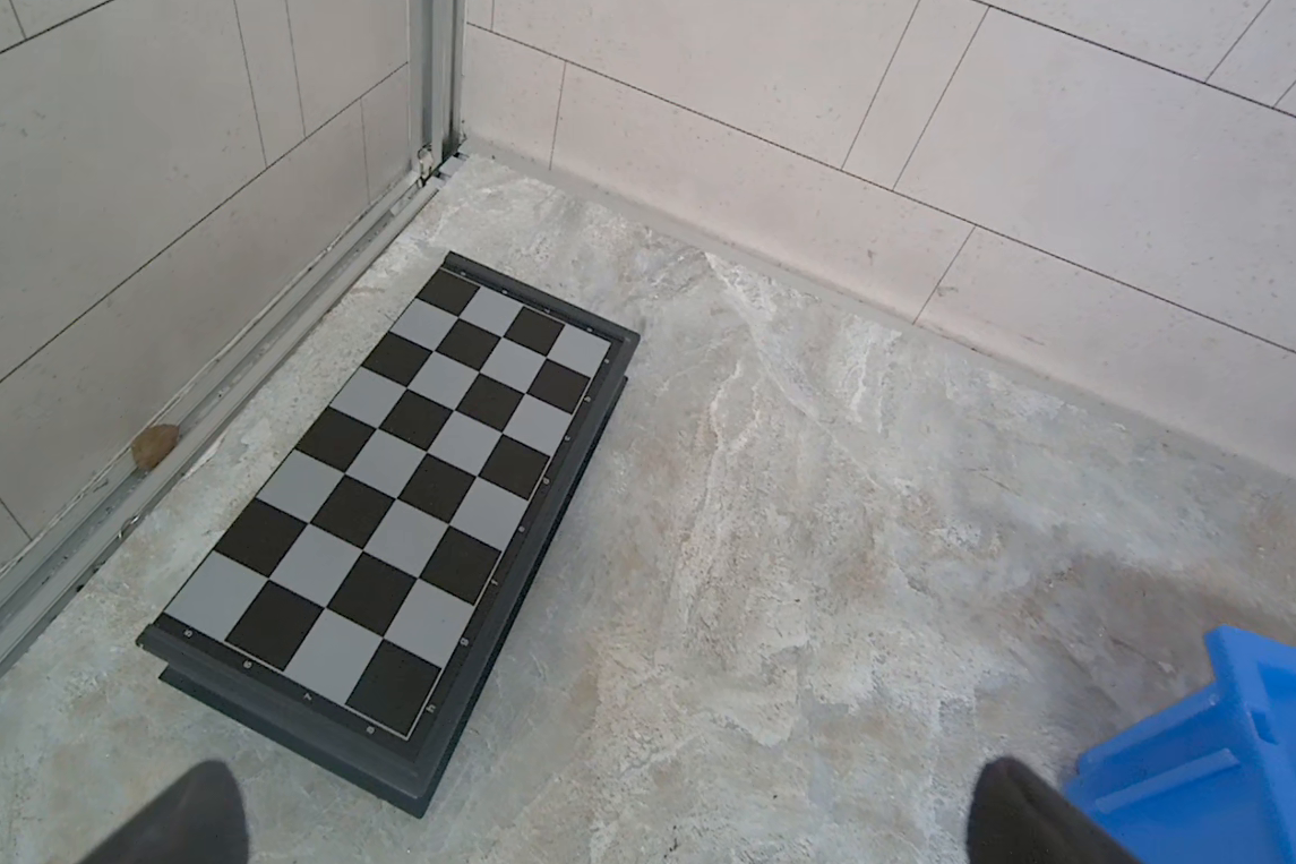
### I'd like to know the width of the chessboard. [millimetres]
120 millimeters

### Report the longest visible dimension of the chessboard. [millimetres]
231 millimeters

### depth from camera for the chessboard
[millimetres]
299 millimeters

